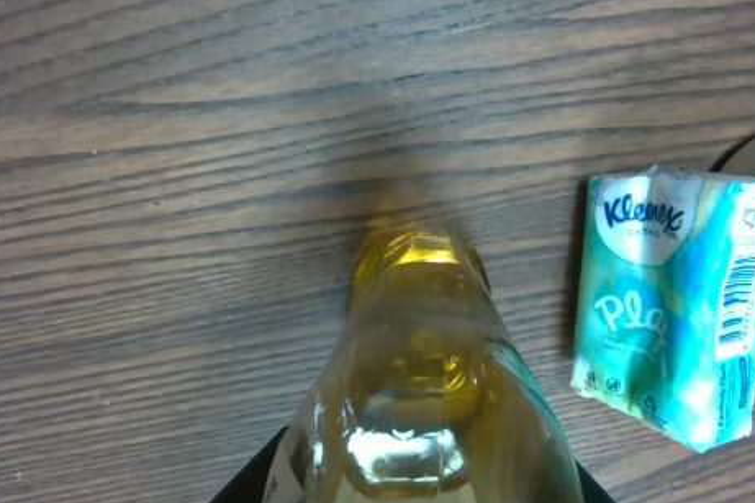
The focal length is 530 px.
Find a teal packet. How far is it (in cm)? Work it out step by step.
Pixel: (685, 226)
Opposite edges: (663, 431), (692, 172)
Apparent span = √((692 - 663)² + (431 - 172)²) = 261 px
True span ≈ 7.4 cm
Depth = focal length × true span / apparent span = 530 × 7.4 / 261 = 15.0 cm
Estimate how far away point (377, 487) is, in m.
0.06
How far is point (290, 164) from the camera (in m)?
0.17
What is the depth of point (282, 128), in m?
0.17
